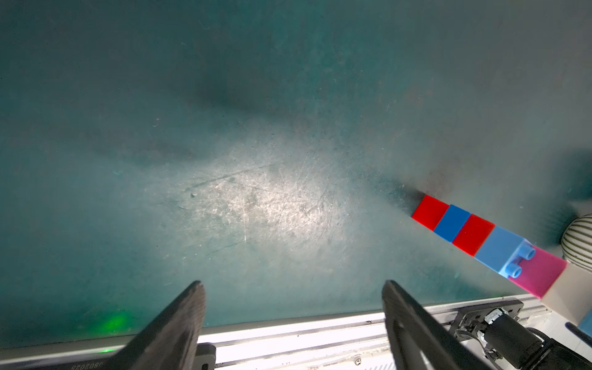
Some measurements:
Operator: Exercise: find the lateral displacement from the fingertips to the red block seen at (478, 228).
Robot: My estimate is 0.159 meters right.
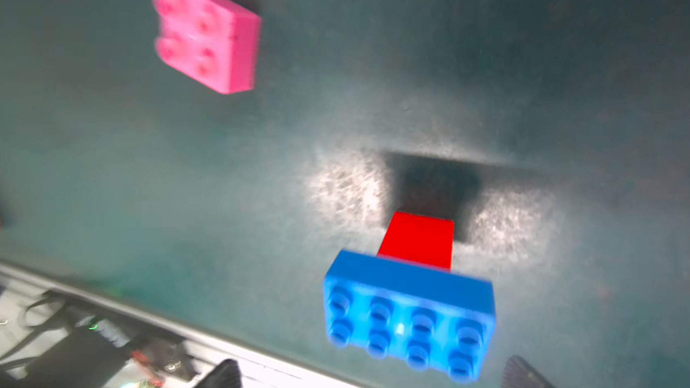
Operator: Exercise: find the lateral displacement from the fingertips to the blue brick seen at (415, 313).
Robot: My estimate is 0.019 meters right.
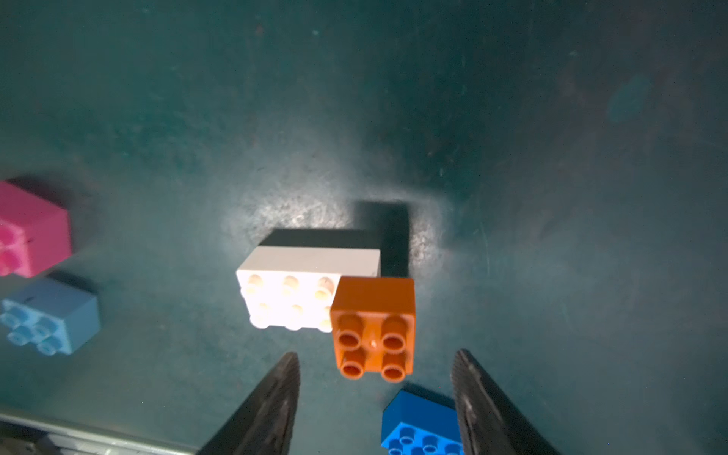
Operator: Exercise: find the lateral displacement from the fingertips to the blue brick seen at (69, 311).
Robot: My estimate is 0.175 meters left.
